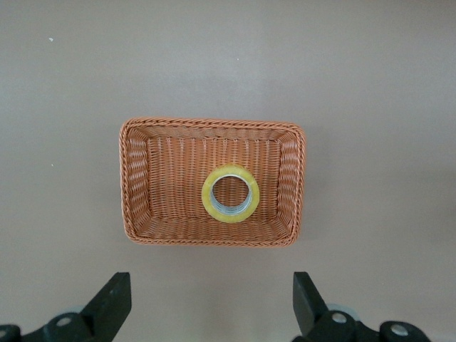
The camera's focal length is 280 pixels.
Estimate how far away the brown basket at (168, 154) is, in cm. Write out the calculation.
Real size ≈ 34.1 cm
Edge pixels: (121, 180), (303, 184)
Size in pixels = sqrt((303 - 121)^2 + (184 - 180)^2) = 182 px
Distance = focal length * real size / size in pixels = 280 * 34.1 / 182 = 52.5 cm
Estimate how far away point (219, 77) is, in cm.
54.7
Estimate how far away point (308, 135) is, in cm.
57.2
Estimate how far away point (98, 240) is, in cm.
59.8
